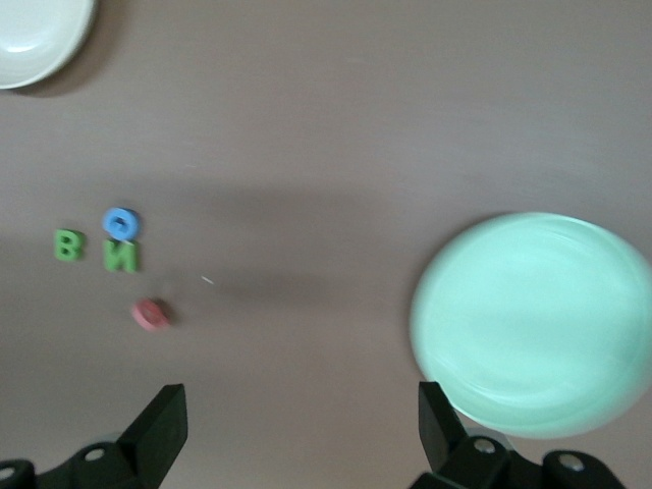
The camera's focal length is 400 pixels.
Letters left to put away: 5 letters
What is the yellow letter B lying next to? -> The B is green, not yellow; it's beside a blue ring-shaped letter and another green letter.
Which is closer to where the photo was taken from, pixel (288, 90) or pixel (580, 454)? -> pixel (580, 454)
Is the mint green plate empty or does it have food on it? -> It's empty.
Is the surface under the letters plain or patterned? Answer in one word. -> Plain
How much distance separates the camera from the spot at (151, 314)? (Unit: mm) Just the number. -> 391
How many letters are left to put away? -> There are 5 letters left to put away.
